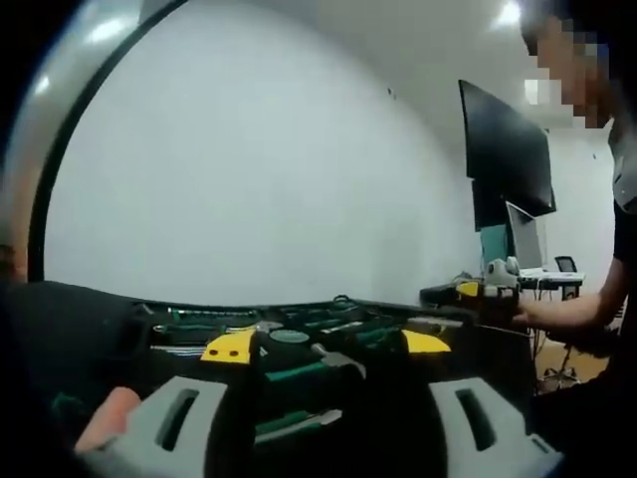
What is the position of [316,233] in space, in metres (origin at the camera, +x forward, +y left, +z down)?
(0.804, 0.026, -0.018)

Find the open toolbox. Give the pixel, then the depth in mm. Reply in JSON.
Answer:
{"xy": [299, 344], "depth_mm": 243}

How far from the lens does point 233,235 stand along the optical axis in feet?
1.999

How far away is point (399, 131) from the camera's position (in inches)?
51.12

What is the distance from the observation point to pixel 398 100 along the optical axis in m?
1.388

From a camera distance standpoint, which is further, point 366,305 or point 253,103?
point 253,103

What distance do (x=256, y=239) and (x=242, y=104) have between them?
1.709 ft

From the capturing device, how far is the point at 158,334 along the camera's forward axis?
7.08 inches

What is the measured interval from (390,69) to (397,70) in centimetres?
6.2

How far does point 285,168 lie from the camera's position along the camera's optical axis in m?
0.741

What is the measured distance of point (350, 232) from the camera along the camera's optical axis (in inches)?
36.14

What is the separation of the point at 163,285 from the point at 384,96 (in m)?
1.699

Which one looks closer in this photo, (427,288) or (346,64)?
(346,64)

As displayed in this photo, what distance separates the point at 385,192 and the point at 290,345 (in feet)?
3.364

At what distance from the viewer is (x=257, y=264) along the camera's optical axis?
0.652m

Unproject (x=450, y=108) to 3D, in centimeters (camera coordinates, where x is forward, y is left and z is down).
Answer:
(150.1, -126.2, -128.7)

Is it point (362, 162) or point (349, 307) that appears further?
point (362, 162)

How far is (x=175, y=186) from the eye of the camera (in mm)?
497

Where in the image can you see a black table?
(80, 329)
